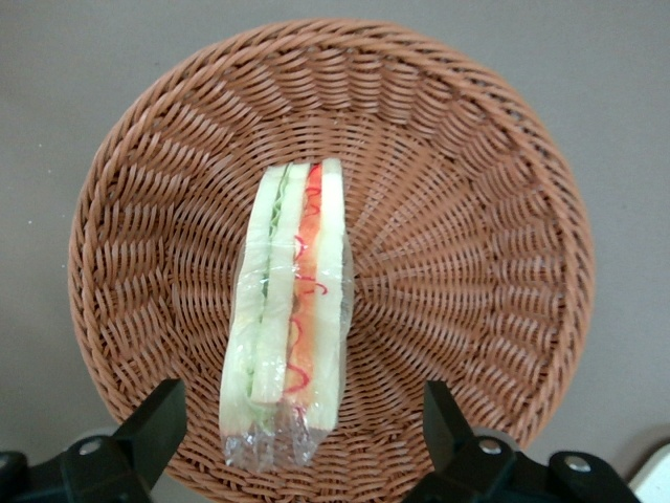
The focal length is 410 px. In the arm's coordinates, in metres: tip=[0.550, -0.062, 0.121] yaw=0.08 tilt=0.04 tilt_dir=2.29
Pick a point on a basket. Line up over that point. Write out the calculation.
Basket: at (466, 219)
Where the gripper would land: (307, 387)
Offset right in the image ≈ 0.092 m
Offset up in the image ≈ 0.062 m
Image right, in the arm's axes = (cos(yaw), sin(yaw)) = (cos(0.08), sin(0.08)) = (0.997, 0.080)
Image up, in the arm's axes = (-sin(yaw), cos(yaw)) = (-0.080, 0.997)
Move = offset right × image right + offset up × image up = 0.092 × (0.997, 0.080) + 0.062 × (-0.080, 0.997) = (0.087, 0.069) m
Goal = tip + move = (0.550, -0.062) + (0.087, 0.069) = (0.637, 0.007) m
Length of the move = √(0.087² + 0.069²) = 0.111 m
Lined up already (within 0.02 m)? 0.111 ≥ 0.02, so no
